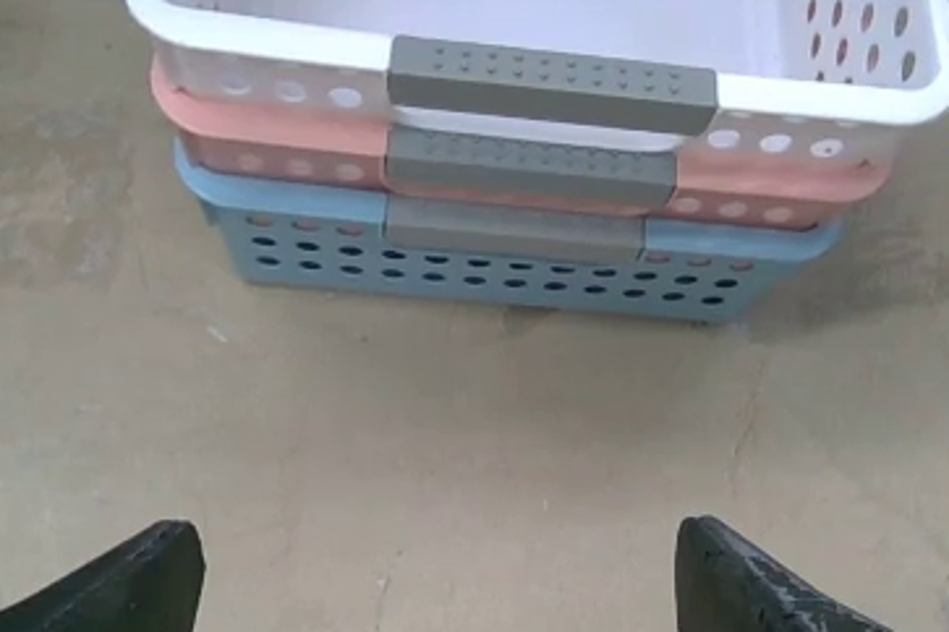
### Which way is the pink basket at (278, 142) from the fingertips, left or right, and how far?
4.8 cm to the left

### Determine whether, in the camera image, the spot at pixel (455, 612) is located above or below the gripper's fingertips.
below

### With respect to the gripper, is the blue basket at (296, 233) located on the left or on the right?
left

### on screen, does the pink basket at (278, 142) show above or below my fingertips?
above

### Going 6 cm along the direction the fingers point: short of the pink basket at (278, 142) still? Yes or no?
yes

